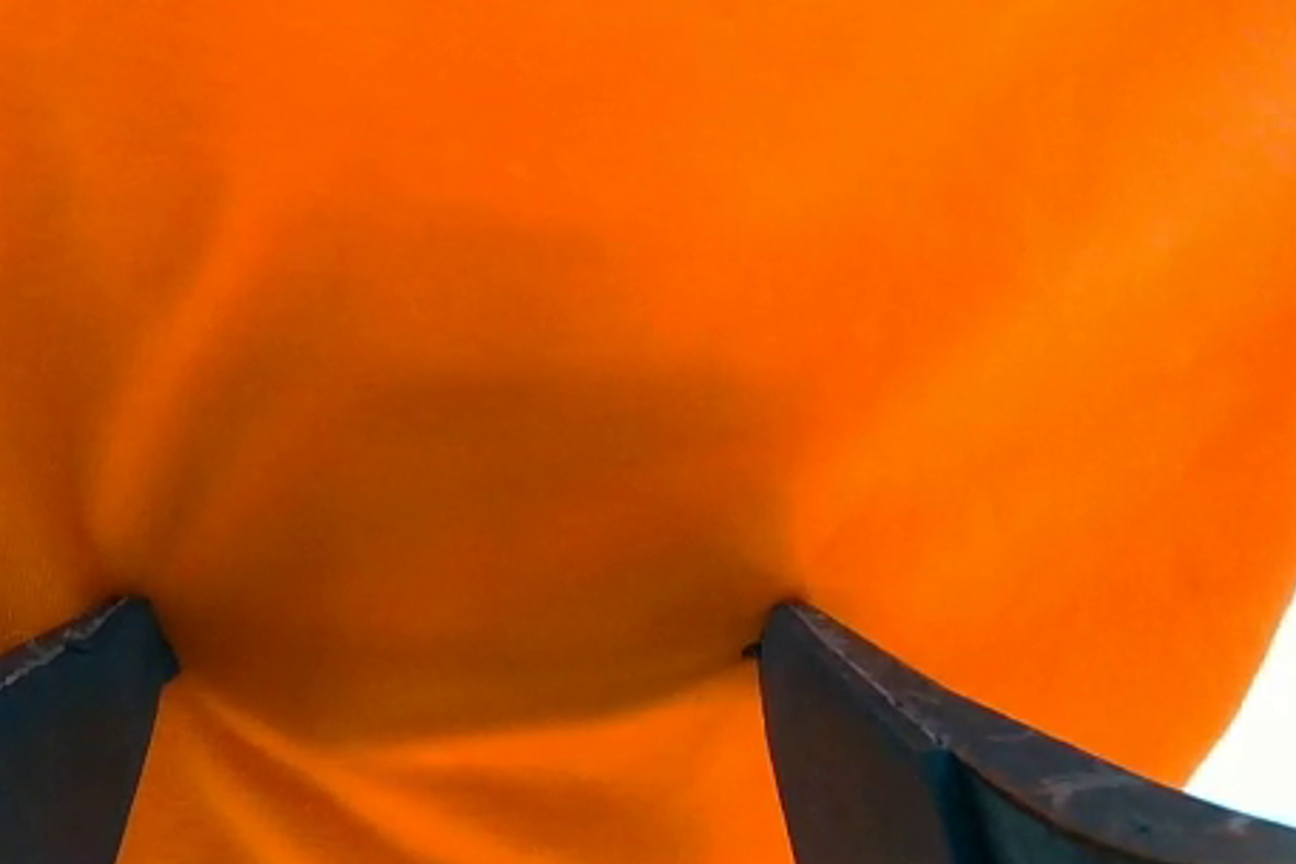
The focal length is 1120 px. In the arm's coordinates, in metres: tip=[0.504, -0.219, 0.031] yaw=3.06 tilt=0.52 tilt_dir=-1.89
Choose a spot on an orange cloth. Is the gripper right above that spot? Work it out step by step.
Orange cloth: at (467, 251)
Spot straight below the gripper: (453, 627)
Offset right in the picture ~ 0.002 m
Offset up in the picture ~ 0.049 m
Picture right, in the arm's axes = (cos(yaw), sin(yaw)) = (cos(3.06), sin(3.06)) = (-0.997, 0.082)
Picture up, in the arm's axes = (-sin(yaw), cos(yaw)) = (-0.082, -0.997)
Move = offset right * picture right + offset up * picture up = 0.002 * (-0.997, 0.082) + 0.049 * (-0.082, -0.997) = (-0.006, -0.049) m
New position = tip + move = (0.504, -0.219) + (-0.006, -0.049) = (0.498, -0.268) m
Length of the move = sqrt((-0.006)**2 + (-0.049)**2) = 0.049 m
Lined up (within 0.02 m)? 0.049 >= 0.02, so no
